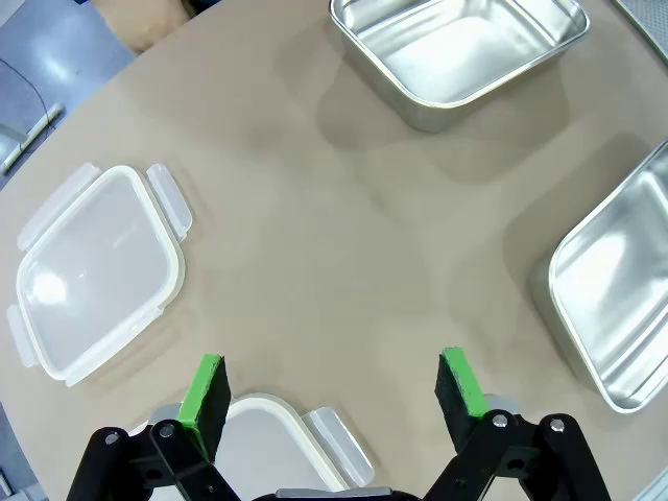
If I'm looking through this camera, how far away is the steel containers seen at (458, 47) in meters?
0.266
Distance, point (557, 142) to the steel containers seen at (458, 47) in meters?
0.111
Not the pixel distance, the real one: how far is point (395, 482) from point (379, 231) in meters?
0.179
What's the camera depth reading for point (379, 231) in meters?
0.255
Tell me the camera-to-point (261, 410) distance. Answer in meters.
0.248
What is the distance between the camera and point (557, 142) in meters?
0.249
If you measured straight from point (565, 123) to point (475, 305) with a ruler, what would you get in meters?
0.165
